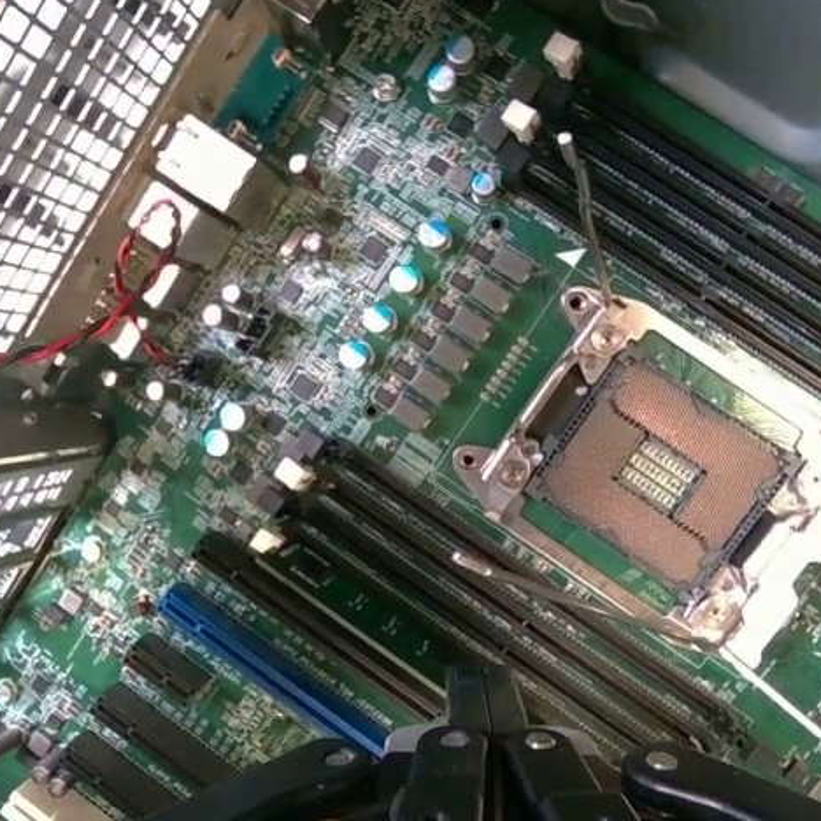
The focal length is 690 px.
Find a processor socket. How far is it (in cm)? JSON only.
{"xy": [662, 469], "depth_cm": 20.1}
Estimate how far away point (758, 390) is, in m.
0.196
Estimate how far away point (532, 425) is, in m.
0.204
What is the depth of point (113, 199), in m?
0.181
